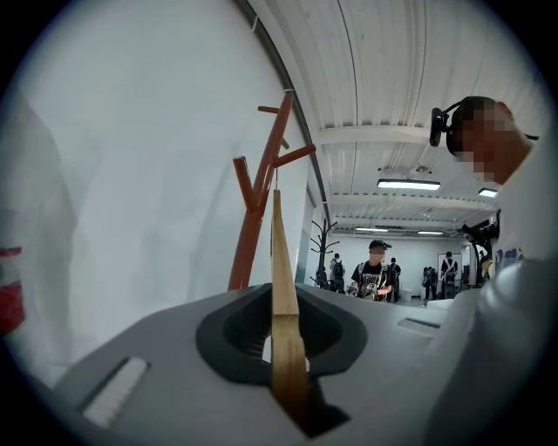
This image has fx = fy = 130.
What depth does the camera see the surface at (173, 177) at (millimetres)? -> 303 millimetres
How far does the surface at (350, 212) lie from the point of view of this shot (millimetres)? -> 3817 millimetres
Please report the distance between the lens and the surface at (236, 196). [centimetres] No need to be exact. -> 55 centimetres
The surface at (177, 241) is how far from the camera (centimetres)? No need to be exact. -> 32 centimetres
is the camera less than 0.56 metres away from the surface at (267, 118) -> No
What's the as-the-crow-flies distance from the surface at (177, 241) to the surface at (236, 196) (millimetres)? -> 301 millimetres
